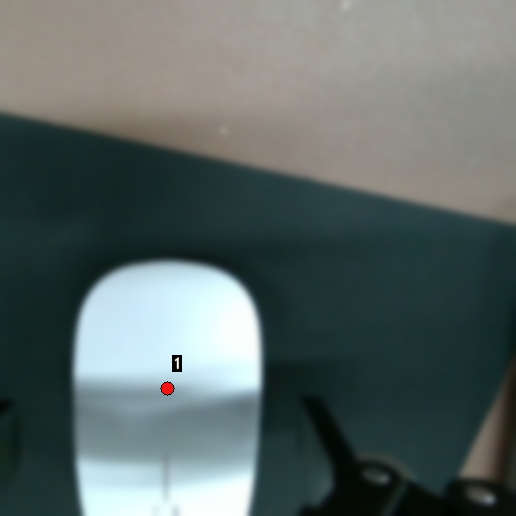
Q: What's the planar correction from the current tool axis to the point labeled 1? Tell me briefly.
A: Approximately 0.1 inches right and 0.6 inches up.
